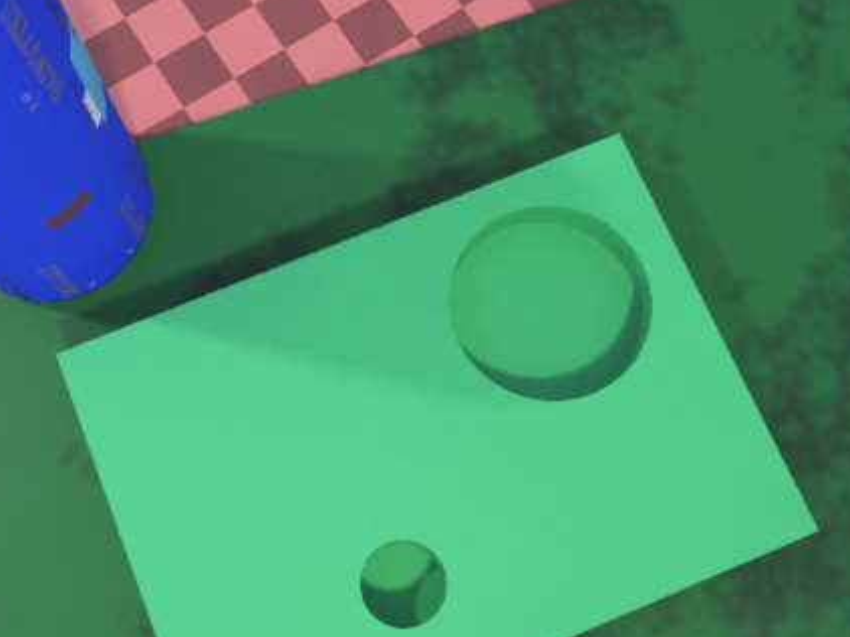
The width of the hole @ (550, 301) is 0.050 meters.
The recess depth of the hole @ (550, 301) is 0.012 meters.
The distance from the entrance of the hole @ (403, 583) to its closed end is 0.014 meters.
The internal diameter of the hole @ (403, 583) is 0.020 meters.
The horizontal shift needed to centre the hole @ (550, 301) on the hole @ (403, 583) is 0.077 meters.
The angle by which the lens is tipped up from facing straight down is 16 degrees.
